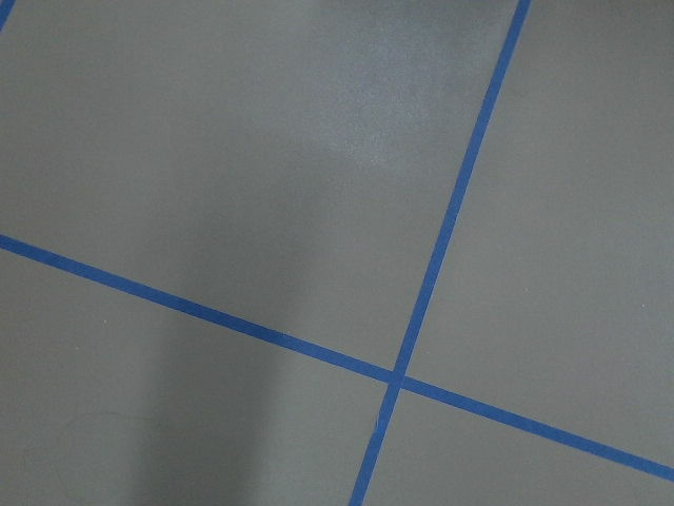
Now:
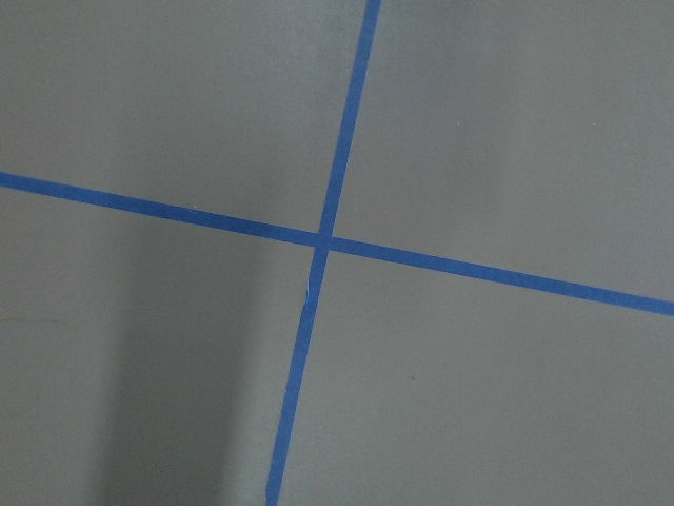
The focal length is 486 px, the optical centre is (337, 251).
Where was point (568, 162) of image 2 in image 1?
[620, 337]
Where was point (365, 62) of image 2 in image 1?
[454, 225]
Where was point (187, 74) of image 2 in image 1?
[299, 215]
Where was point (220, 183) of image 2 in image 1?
[313, 315]
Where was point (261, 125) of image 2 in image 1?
[356, 268]
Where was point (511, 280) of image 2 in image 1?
[560, 438]
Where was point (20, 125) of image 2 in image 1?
[145, 240]
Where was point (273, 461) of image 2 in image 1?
out of view
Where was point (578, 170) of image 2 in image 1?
[629, 345]
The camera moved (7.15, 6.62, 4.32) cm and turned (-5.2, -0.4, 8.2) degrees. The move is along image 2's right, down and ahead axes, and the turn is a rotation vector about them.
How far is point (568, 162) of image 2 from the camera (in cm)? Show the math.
In image 1: (620, 337)
Lens distortion: small
Without the rotation = (620, 337) rotated by (5.2, 0.4, -8.2) degrees = (628, 251)
Disparity in y = 251 - 162 = 89 px
Pixels from centre = 251 - 251 = 0 px
Depth = (focal length * move down - pixels from centre * move ahead) / disparity = (486 * 6.62 - 0 * 4.32) / 89 = (3217.32 - 0) / 89 = 3217.32 / 89 = 36.1 cm
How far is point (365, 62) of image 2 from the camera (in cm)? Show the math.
In image 1: (454, 225)
Lens distortion: small
Without the rotation = (454, 225) rotated by (5.2, 0.4, -8.2) degrees = (451, 164)
Disparity in y = 164 - 62 = 102 px
Pixels from centre = 164 - 251 = -87 px
Depth = (focal length * move down - pixels from centre * move ahead) / disparity = (486 * 6.62 - (-87) * 4.32) / 102 = (3217.32 - (-375.84)) / 102 = 3593.16 / 102 = 35.2 cm
